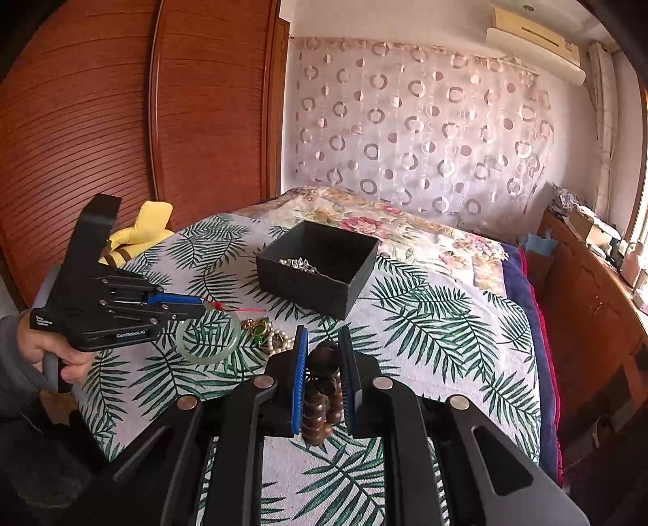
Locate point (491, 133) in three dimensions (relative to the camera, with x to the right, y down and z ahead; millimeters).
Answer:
(1294, -1073, 1370)

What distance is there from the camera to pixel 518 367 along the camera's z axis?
8.95 inches

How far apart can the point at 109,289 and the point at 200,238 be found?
0.973 ft

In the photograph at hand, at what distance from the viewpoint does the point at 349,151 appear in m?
1.999

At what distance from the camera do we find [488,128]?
4.464 feet

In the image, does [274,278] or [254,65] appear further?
[254,65]

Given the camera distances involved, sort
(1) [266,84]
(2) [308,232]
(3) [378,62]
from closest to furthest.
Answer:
(2) [308,232] → (1) [266,84] → (3) [378,62]

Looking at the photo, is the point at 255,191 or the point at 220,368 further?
the point at 255,191

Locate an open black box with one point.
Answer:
(320, 267)

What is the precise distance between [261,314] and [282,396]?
9.16 inches

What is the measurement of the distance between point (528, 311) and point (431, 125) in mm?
1574

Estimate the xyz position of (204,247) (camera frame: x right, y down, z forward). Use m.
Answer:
(-0.219, -0.048, 0.425)

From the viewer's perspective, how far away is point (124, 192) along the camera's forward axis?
0.681 m

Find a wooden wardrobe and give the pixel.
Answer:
(122, 121)

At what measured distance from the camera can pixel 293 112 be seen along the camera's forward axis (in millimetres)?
1990

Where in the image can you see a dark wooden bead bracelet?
[320,404]

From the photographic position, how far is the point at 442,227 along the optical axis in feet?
4.162

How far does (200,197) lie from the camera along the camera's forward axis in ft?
3.353

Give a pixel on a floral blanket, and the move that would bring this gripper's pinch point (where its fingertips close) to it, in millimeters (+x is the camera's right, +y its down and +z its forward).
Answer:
(364, 218), offset (222, -329, 1183)

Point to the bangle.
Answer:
(208, 355)

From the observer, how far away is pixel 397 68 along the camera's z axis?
142.5 centimetres

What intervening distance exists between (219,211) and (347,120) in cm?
141.1
